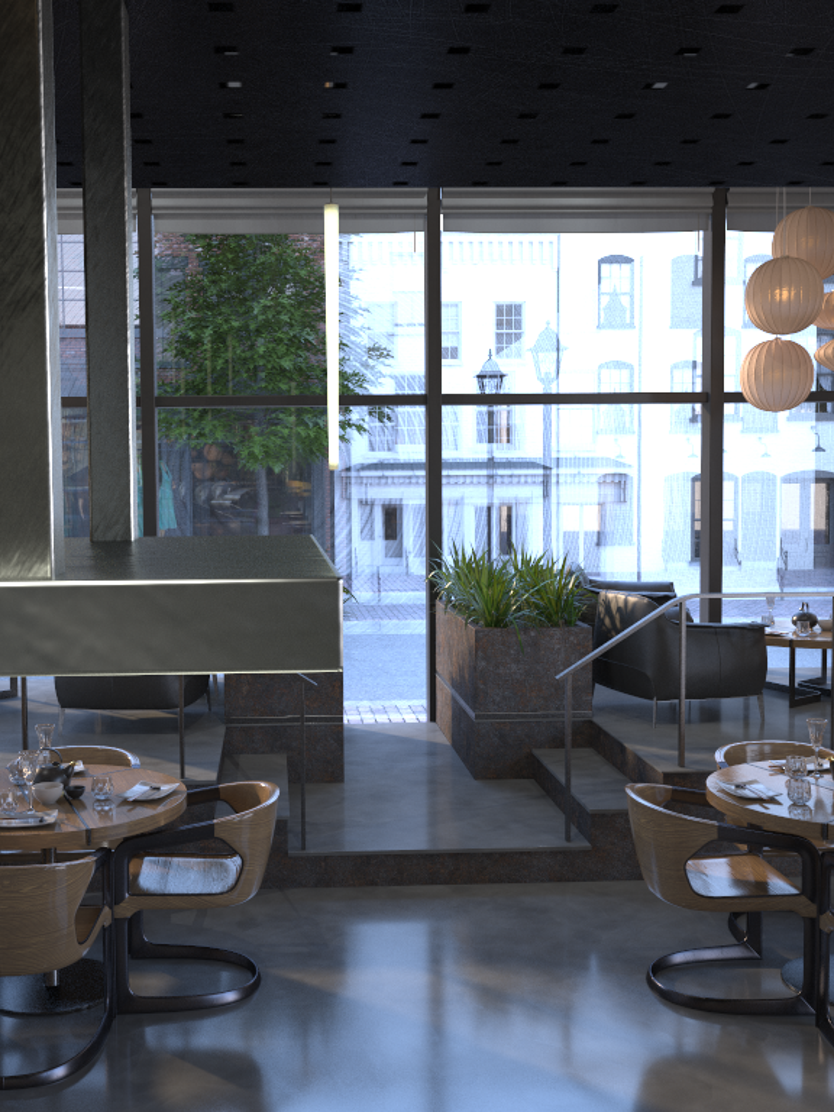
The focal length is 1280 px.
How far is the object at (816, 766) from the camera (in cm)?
532.6
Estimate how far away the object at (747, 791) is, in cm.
489.9
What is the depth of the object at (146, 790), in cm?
496.4
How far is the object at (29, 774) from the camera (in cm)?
473.4
